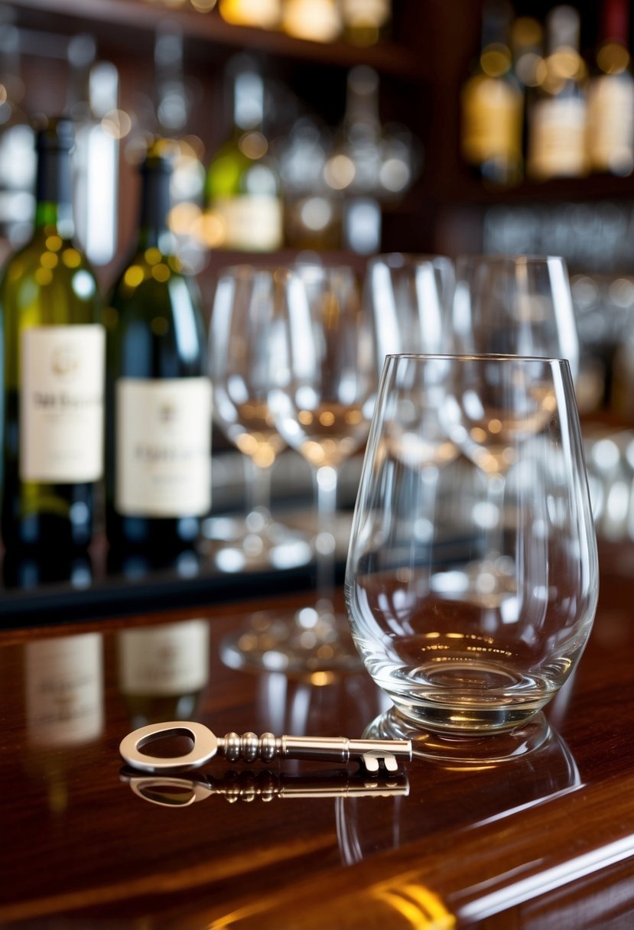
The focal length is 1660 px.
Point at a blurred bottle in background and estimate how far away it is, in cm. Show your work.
Position in the image: (155, 385)
Edge pixels: (155, 142), (160, 552)
Size in the image = √((160 − 155)² + (552 − 142)²) = 410 px
Real size ≈ 29.5 cm
Depth = focal length × real size ÷ size in the image = 1660 × 29.5 ÷ 410 = 119.4 cm
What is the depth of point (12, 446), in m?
1.174
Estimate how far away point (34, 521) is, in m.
1.179
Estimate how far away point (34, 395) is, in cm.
114.6
